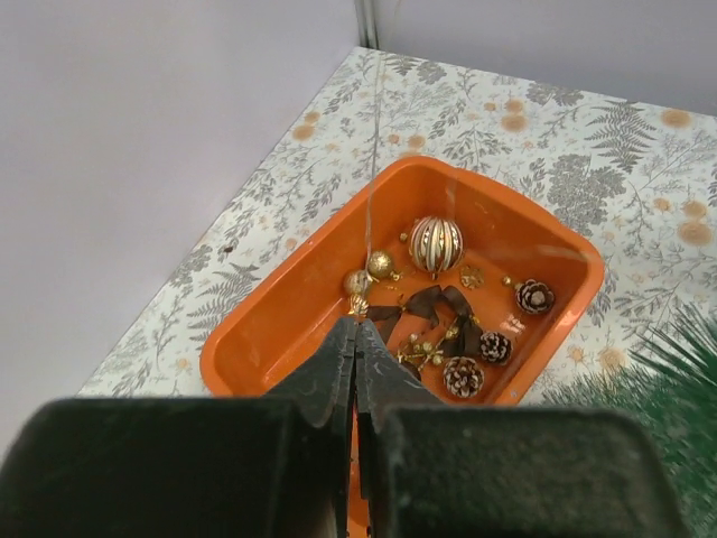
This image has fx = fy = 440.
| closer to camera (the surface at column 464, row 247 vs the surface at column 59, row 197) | surface at column 59, row 197 |
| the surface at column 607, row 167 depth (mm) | 636 |
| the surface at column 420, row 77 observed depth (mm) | 798 |
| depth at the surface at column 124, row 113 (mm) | 501 |
